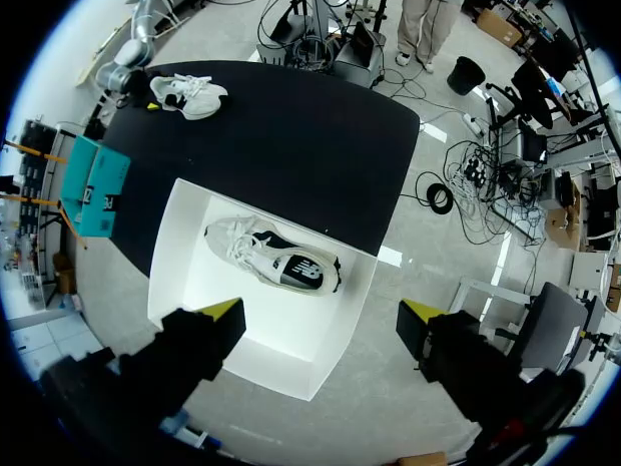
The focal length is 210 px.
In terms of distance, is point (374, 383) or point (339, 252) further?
point (374, 383)

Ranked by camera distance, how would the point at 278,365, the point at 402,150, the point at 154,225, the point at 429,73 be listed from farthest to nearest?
1. the point at 429,73
2. the point at 154,225
3. the point at 402,150
4. the point at 278,365

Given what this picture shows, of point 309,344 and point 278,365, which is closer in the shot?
point 278,365

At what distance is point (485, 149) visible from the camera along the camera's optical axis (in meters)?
1.08

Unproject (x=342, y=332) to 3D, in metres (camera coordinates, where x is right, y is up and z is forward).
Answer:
(0.055, -0.177, 0.344)

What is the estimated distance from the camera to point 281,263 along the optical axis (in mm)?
349

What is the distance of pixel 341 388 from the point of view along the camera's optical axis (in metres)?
1.19

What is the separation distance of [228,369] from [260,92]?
64.5 centimetres

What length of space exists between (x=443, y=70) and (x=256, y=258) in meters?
2.04

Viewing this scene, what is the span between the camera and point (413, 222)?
3.838 feet

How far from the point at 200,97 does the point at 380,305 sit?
1.31 meters

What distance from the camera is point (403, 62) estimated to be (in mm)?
1128

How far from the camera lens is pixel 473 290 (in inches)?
43.61

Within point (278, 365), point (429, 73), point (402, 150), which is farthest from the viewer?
point (429, 73)

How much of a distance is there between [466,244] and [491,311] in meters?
0.64

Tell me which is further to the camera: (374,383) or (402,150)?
(374,383)

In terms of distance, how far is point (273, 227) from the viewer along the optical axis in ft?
1.43

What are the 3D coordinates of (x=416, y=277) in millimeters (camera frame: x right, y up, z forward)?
(647, -274, 1166)

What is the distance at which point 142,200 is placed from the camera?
48.2 centimetres

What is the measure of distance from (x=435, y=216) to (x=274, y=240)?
114.6 centimetres

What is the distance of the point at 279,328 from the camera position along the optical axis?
449 millimetres

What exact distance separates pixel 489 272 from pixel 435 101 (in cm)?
133.0

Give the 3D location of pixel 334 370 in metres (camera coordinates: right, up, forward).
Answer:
(0.149, -0.923, 1.198)
